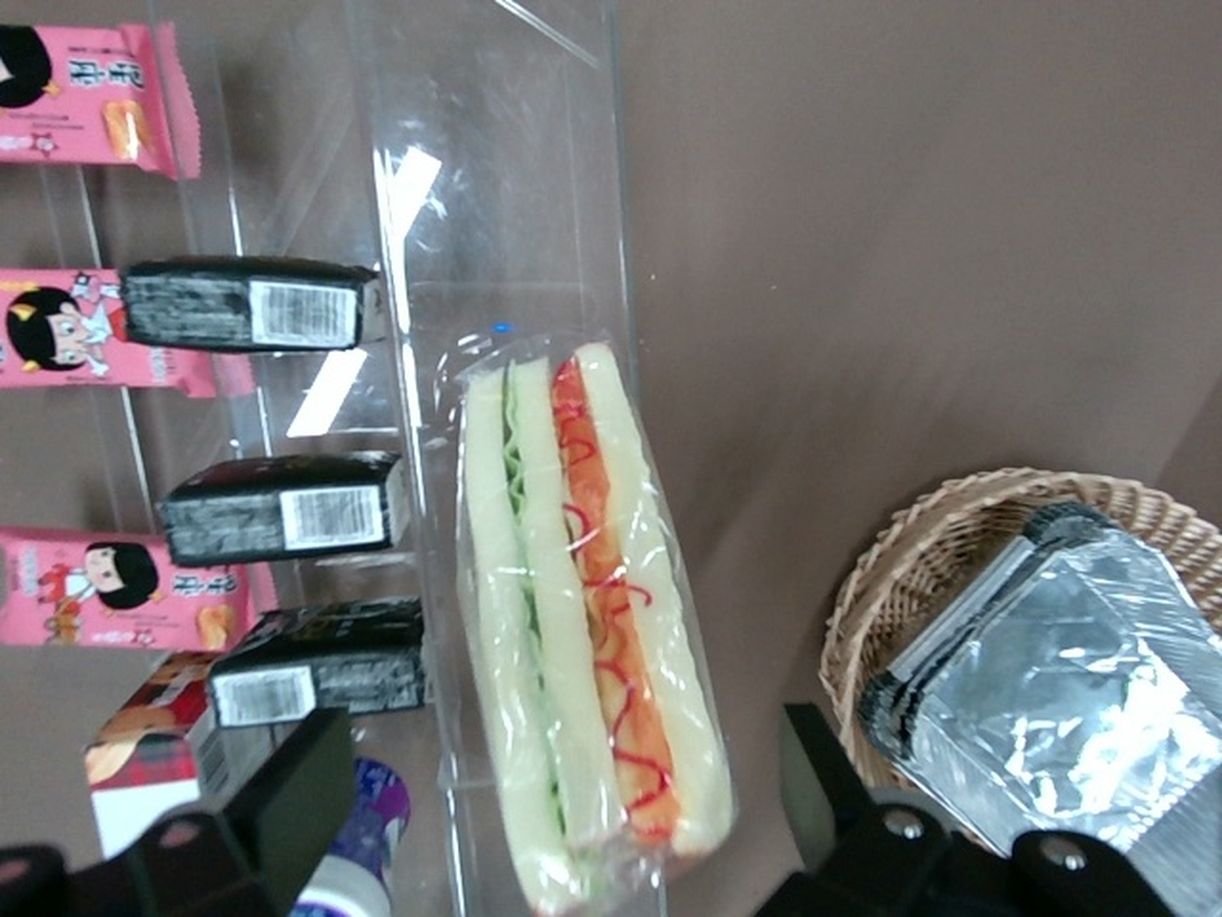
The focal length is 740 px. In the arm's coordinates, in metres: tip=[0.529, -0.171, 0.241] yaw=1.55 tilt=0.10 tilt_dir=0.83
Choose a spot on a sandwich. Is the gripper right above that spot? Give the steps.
Sandwich: pixel (583, 631)
Where the gripper would land: (572, 665)
Gap right in the picture: about 0.003 m
Gap up in the picture: about 0.005 m
Picture right, in the arm's axes = (cos(yaw), sin(yaw)) = (cos(1.55), sin(1.55)) = (0.021, 1.000)
Picture up, in the arm's axes = (-sin(yaw), cos(yaw)) = (-1.000, 0.021)
Move = gap right * picture right + gap up * picture up = 0.003 * (0.021, 1.000) + 0.005 * (-1.000, 0.021) = (-0.005, 0.003) m
Goal = tip + move = (0.529, -0.171) + (-0.005, 0.003) = (0.524, -0.168) m
Length of the move = sqrt((-0.005)^2 + 0.003^2) = 0.006 m
Lined up (within 0.02 m)? 0.006 < 0.02, so yes
